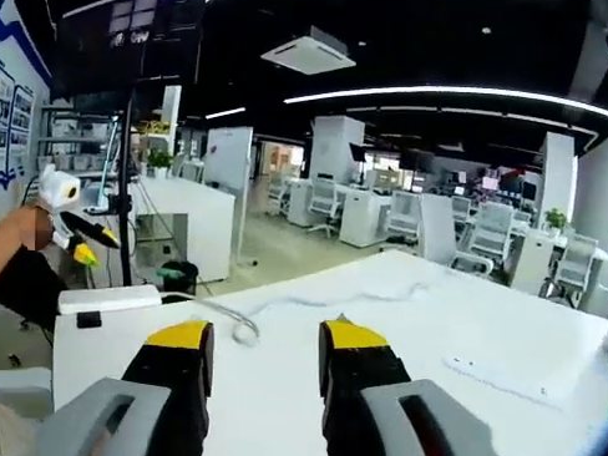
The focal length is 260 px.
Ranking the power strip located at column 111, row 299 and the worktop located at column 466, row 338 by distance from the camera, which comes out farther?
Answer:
The more distant is the worktop.
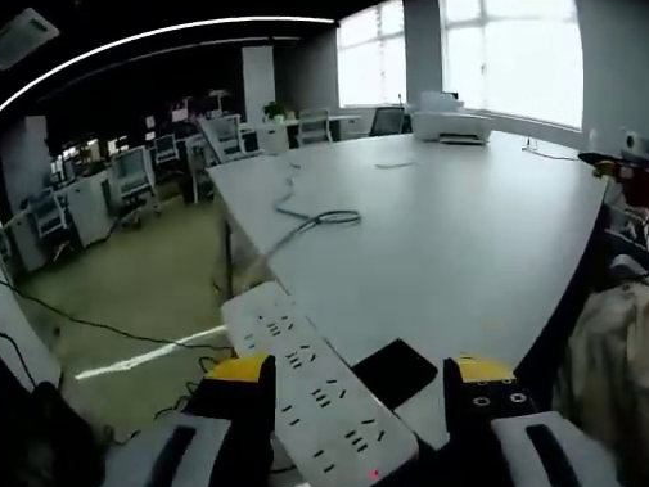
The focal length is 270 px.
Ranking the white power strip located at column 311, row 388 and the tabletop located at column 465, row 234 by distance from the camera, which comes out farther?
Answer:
The more distant is the tabletop.
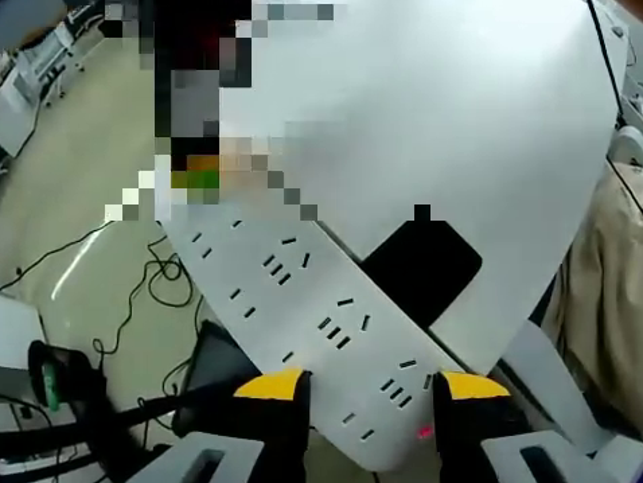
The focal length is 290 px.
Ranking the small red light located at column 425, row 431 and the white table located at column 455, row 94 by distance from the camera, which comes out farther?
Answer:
The more distant is the white table.
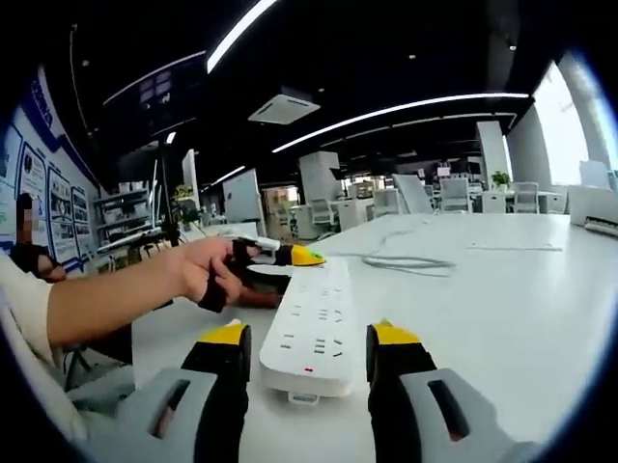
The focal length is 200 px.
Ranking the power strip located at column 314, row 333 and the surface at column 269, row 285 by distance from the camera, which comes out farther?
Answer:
The more distant is the surface at column 269, row 285.
